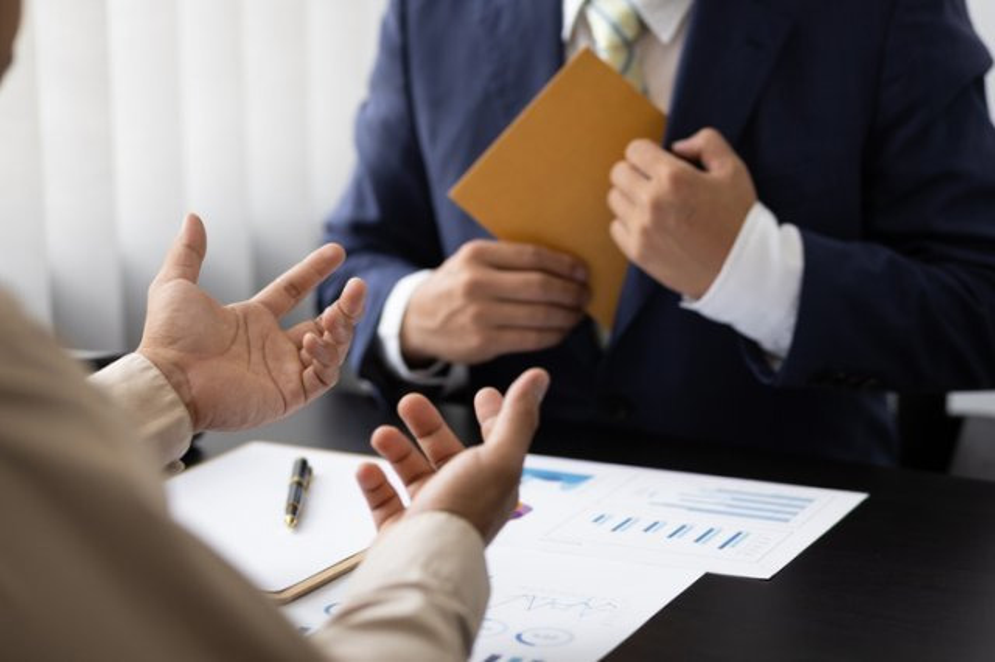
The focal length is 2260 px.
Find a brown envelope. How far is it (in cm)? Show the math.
Position in the image: (565, 171)
Edges: (546, 246), (593, 53)
Apparent size = sqrt((593 - 546)^2 + (246 - 53)^2) = 199 px
Actual size: about 16.9 cm
Distance = focal length * actual size / apparent size = 2260 * 16.9 / 199 = 191.9 cm
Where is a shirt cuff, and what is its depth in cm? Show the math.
Position in the image: (759, 283)
Edges: (750, 337), (770, 210)
Apparent size = sqrt((770 - 750)^2 + (337 - 210)^2) = 129 px
Actual size: about 10.9 cm
Distance = focal length * actual size / apparent size = 2260 * 10.9 / 129 = 191.0 cm
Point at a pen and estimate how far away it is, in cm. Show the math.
Position in the image: (297, 491)
Edges: (289, 526), (303, 457)
Apparent size = sqrt((303 - 289)^2 + (526 - 457)^2) = 70 px
Actual size: about 5.3 cm
Distance = focal length * actual size / apparent size = 2260 * 5.3 / 70 = 171.1 cm
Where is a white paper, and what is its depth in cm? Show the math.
Position in the image: (669, 518)
Edges: (523, 508), (852, 508)
Apparent size = 852 - 523 = 329 px
Actual size: about 24.2 cm
Distance = focal length * actual size / apparent size = 2260 * 24.2 / 329 = 166.2 cm
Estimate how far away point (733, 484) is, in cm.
175.0
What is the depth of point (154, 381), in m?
1.51
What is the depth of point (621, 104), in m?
1.92
